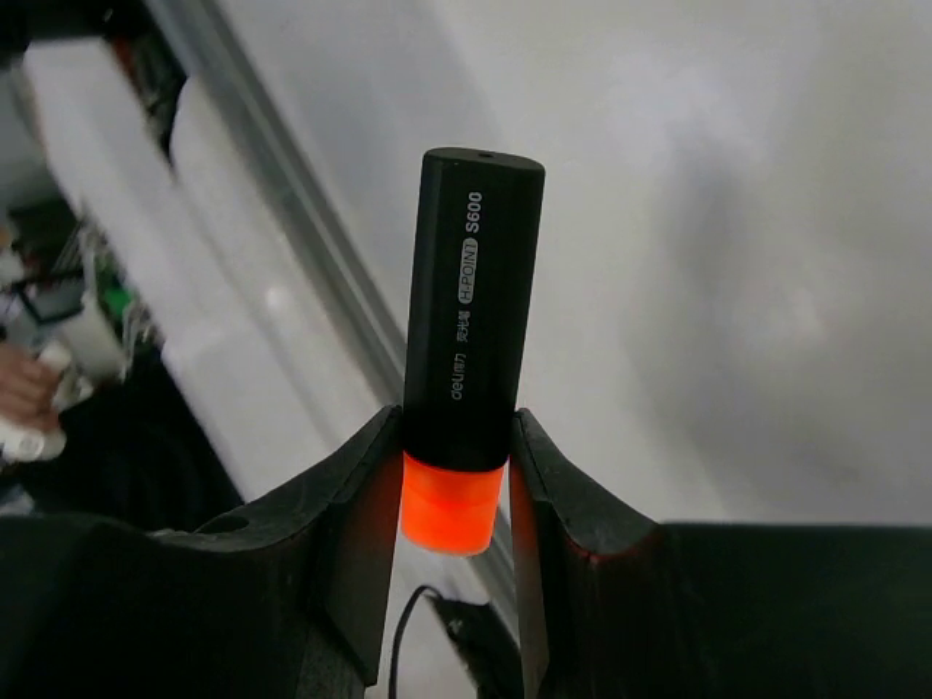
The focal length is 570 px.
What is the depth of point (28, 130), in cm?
85.4
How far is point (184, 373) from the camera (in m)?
0.796
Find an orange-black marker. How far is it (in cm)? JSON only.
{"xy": [481, 197], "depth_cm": 11.0}
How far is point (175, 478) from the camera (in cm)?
90.8
